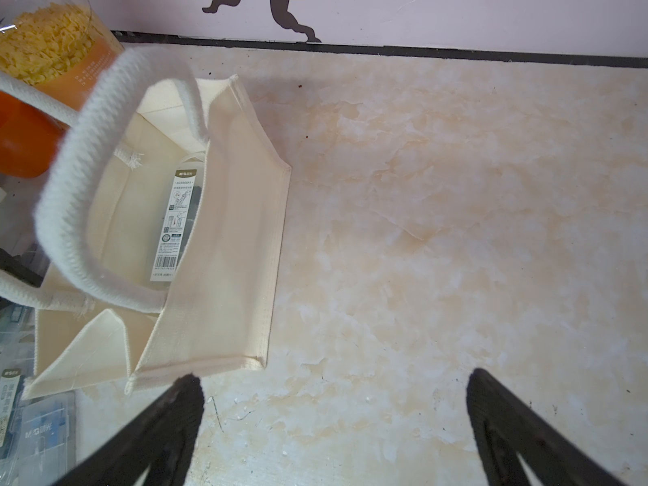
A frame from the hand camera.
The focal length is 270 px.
Q1. Work out how far the cream canvas bag at x=224, y=252 is from the camera's viewpoint. Reply in plain English.
A1. Close to 24.0 cm.

Q2. How far back from the lens is the spot at x=177, y=63? Reply in plain English.
A2. Depth: 12.1 cm.

Q3. Given the spot at x=220, y=162 and the spot at x=248, y=435, return the one farther from the camera. Reply in plain English.
A3. the spot at x=248, y=435

